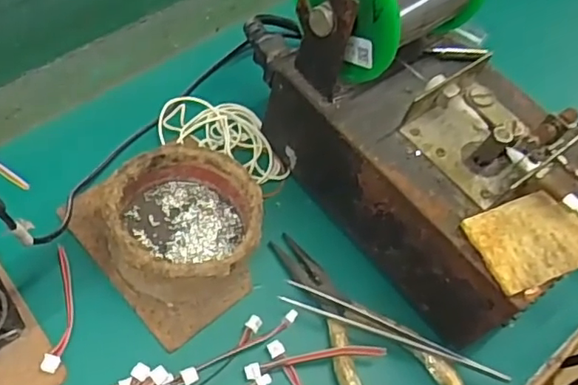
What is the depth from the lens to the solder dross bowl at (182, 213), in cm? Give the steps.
Opposite edges: (104, 219), (263, 219)
True span parallel to the image plane ≈ 8.9 cm
Span in pixels = 263 - 104 = 159 px
Focal length ≈ 580 px
Depth = focal length * true span / span in pixels = 580 * 8.9 / 159 = 32.5 cm
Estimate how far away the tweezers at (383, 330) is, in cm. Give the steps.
Opposite edges: (284, 297), (510, 381)
True span parallel to the image plane ≈ 13.4 cm
Span in pixels = sqrt((510 - 284)^2 + (381 - 297)^2) = 241 px
Depth = focal length * true span / span in pixels = 580 * 13.4 / 241 = 32.2 cm
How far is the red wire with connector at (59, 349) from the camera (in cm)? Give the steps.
Opposite edges: (64, 248), (46, 373)
True span parallel to the image plane ≈ 6.9 cm
Span in pixels = sqrt((64 - 46)^2 + (373 - 248)^2) = 126 px
Depth = focal length * true span / span in pixels = 580 * 6.9 / 126 = 31.8 cm
